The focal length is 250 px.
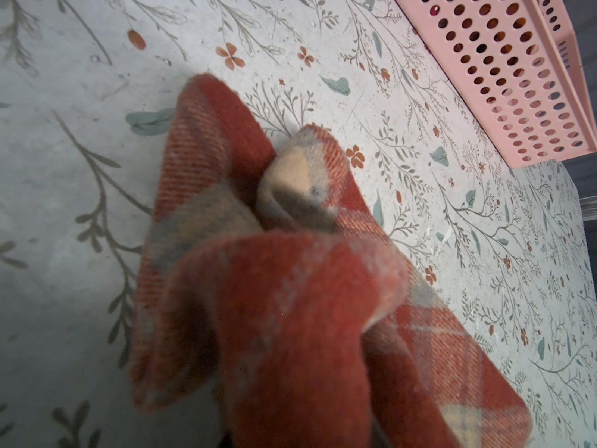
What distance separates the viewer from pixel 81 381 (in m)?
0.08

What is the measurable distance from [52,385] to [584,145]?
0.47m

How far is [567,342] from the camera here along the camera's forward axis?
34.6 centimetres

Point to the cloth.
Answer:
(291,295)

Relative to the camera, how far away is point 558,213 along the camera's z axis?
1.501 feet

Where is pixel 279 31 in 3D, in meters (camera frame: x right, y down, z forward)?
(-0.012, -0.109, 0.152)

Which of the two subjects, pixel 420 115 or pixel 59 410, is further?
pixel 420 115

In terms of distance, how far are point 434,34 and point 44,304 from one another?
1.136 ft

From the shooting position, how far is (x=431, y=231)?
205mm

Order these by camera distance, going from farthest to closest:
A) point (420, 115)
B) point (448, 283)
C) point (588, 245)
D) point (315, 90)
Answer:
point (588, 245), point (420, 115), point (448, 283), point (315, 90)

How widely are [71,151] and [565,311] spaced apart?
56.8 centimetres

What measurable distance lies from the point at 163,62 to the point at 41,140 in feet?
0.18

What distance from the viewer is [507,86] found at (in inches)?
10.52

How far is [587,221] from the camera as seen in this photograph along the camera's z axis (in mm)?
598

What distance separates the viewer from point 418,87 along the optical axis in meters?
0.24

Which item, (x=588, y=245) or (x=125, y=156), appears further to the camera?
(x=588, y=245)

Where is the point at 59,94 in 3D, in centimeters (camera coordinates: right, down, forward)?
(-8.3, -4.2, 8.8)

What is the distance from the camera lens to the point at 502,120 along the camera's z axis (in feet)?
0.98
